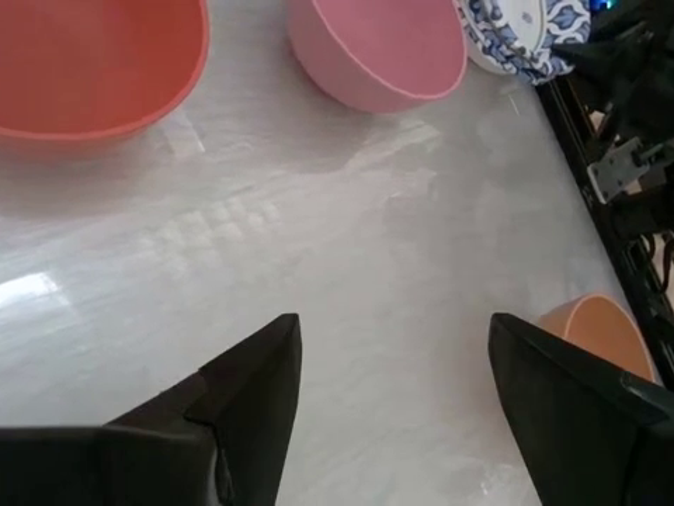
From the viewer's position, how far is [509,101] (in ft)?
1.808

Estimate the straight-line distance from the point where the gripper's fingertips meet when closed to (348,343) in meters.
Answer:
0.218

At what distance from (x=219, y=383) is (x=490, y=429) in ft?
1.219

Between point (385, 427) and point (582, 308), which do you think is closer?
point (385, 427)

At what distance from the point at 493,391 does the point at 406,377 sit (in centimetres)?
10.6

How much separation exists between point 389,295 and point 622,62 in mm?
297

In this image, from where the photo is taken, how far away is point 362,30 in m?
0.399

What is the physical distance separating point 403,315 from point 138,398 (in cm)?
19.9

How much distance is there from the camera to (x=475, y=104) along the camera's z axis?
0.502m

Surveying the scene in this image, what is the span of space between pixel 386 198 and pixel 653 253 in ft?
1.376

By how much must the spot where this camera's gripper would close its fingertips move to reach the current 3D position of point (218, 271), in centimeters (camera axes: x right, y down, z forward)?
(-8.7, -0.8, 17.2)

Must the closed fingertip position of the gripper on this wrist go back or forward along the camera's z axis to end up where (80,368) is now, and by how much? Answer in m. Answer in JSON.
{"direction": "forward", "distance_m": 0.118}

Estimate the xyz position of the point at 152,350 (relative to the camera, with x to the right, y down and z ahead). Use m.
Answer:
(-0.100, 0.053, 0.248)

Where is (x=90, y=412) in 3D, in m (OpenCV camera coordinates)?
(-0.121, 0.078, 0.225)

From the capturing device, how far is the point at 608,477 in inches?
2.46

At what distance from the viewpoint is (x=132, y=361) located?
0.791 feet

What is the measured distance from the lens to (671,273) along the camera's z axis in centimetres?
61.3

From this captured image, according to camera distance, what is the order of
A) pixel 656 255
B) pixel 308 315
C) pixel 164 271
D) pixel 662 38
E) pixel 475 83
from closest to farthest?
pixel 164 271 → pixel 308 315 → pixel 662 38 → pixel 475 83 → pixel 656 255

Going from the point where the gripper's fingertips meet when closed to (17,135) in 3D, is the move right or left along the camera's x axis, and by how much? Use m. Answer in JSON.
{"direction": "left", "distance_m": 0.137}

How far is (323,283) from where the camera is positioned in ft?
1.062

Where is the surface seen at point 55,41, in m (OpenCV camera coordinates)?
(-0.157, -0.118, 0.257)

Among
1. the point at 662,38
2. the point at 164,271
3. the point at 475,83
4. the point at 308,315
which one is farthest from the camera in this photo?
the point at 475,83

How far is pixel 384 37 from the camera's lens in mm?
402

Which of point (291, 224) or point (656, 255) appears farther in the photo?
point (656, 255)

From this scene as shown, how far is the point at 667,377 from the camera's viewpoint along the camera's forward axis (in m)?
0.572

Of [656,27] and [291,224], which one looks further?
[656,27]

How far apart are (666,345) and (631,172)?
236 mm
